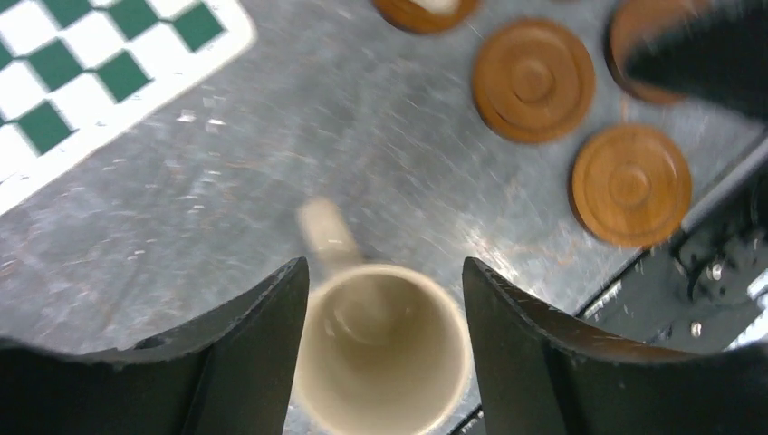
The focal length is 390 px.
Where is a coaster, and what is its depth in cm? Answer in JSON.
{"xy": [534, 70], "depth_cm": 33.9}
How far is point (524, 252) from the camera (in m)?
0.34
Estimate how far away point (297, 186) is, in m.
0.33
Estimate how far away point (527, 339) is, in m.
0.08
